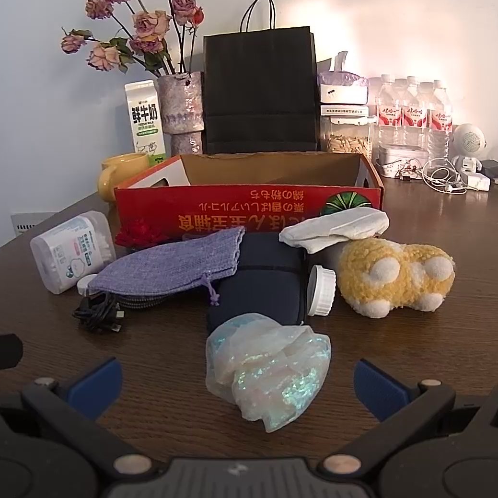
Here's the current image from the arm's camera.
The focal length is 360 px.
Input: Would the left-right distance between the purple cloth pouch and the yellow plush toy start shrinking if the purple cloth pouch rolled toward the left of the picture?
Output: No.
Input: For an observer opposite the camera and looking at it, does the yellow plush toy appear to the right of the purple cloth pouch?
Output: No.
